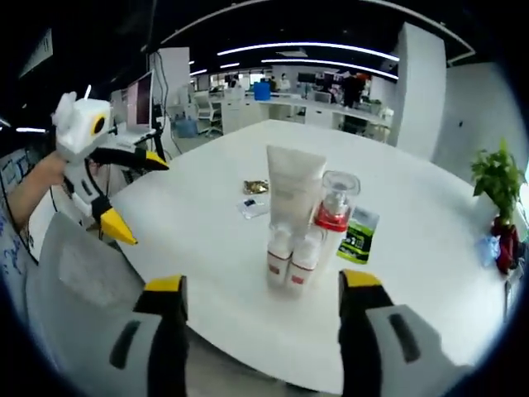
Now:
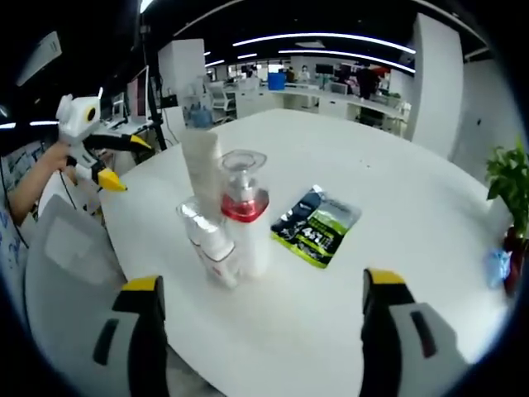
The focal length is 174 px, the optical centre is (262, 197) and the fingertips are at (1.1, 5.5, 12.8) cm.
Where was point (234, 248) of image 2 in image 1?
[320, 257]
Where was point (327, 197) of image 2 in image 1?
[350, 205]
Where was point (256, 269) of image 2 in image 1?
[323, 274]
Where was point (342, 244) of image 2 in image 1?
[373, 244]
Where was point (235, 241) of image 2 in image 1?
[320, 251]
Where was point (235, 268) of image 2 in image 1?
[312, 275]
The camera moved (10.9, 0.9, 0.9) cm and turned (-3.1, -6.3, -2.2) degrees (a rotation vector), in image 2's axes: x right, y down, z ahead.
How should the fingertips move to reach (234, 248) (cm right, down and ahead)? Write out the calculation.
Same point in image 1: (320, 257)
Lens distortion: small
Corrected for the turn = (320, 257) rotated by (3.1, 6.3, 2.2) degrees = (339, 252)
Shift in x = 339 - 234 = 105 px
Pixels from centre = 339 - 262 = 77 px
Depth = (focal length · move right - pixels from centre · move ahead) / shift = (174 · 10.9 - 77 · 0.9) / 105 = (1896.6 - 69.3) / 105 = 1827.3 / 105 = 17.4 cm
Right of the camera ≈ -3.0 cm
Down from the camera ≈ 5.3 cm
Offset = (right, down, depth) - fingertips = (-3.0, 5.3, 17.4) - (1.1, 5.5, 12.8) = (-4.1, -0.2, 4.6) cm
If I closed now, would that point be between the fingertips? no
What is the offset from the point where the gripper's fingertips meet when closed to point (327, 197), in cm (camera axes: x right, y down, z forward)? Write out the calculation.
Same point in image 1: (350, 205)
Lens distortion: too large to triangulate
Estimated depth ≈ 34.1 cm
Right of the camera ≈ 13.4 cm
Down from the camera ≈ 0.0 cm
Offset = (right, down, depth) - fingertips = (13.4, 0.0, 34.1) - (1.1, 5.5, 12.8) = (12.3, -5.5, 21.3) cm
If I closed now, would that point be between the fingertips? no
